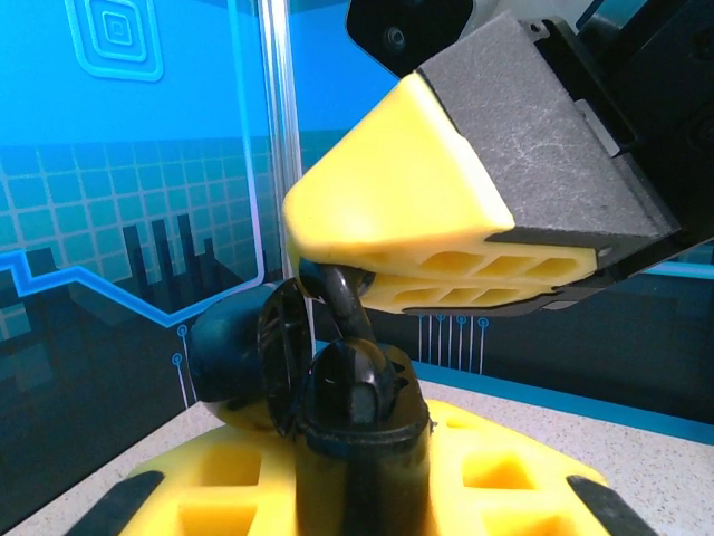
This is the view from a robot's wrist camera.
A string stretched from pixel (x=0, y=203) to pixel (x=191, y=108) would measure 281 millimeters.
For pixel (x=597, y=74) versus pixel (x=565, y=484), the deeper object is pixel (x=597, y=74).
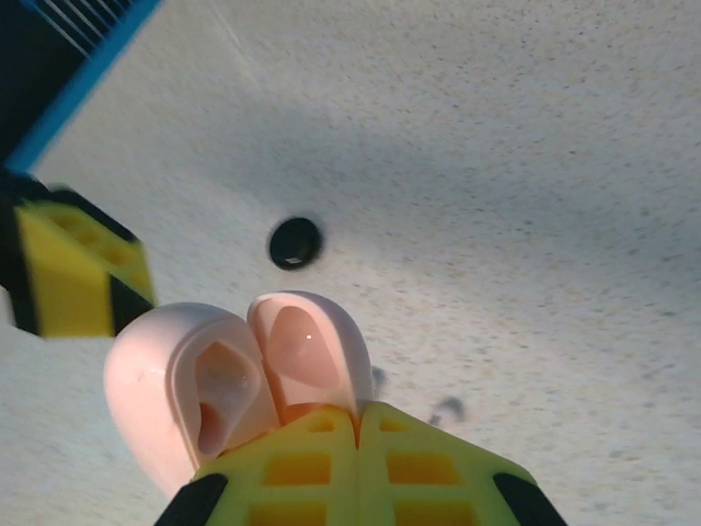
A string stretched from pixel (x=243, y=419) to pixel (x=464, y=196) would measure 306 millimeters.
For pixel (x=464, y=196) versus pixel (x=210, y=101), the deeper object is pixel (x=210, y=101).
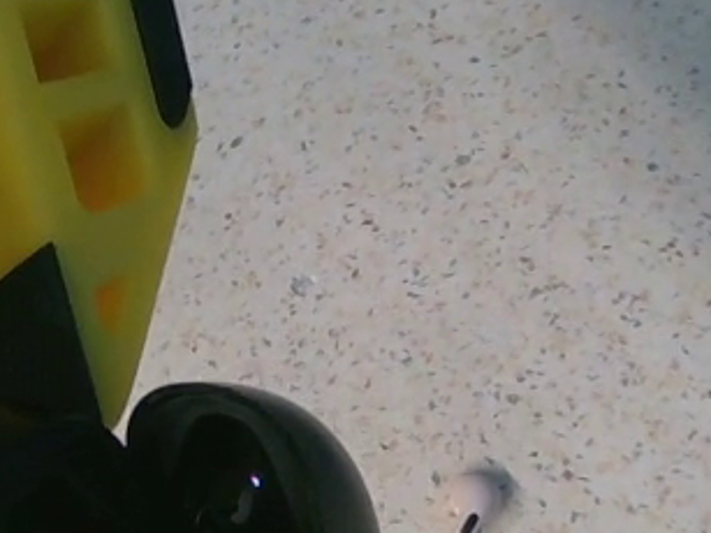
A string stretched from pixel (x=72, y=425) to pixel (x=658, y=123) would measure 267 millimeters.
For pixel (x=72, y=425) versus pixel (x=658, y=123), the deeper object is pixel (x=658, y=123).
